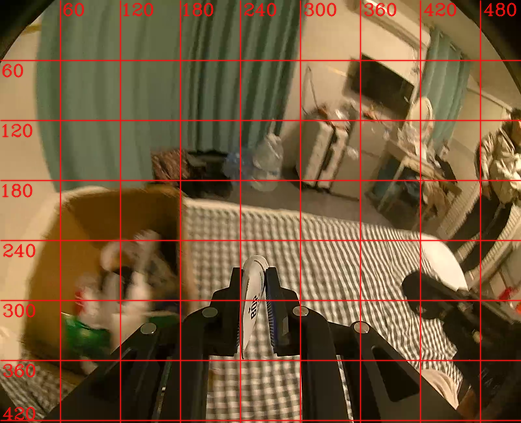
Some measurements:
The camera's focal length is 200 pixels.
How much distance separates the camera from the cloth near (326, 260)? Approximately 40.6 centimeters.
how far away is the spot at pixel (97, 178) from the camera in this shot Approximately 62.5 centimeters.
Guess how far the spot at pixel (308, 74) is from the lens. Approximately 134.5 centimeters.
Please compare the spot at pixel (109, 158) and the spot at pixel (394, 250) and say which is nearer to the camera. The spot at pixel (394, 250).
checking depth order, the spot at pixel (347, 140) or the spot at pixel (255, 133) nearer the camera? The spot at pixel (347, 140).
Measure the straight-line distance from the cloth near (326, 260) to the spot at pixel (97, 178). Approximately 86.8 centimeters.
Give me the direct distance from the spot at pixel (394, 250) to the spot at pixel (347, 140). Approximately 124.2 centimeters.
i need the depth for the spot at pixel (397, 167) Approximately 151.0 centimeters.
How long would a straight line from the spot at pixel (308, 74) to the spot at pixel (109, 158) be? Approximately 164.8 centimeters.
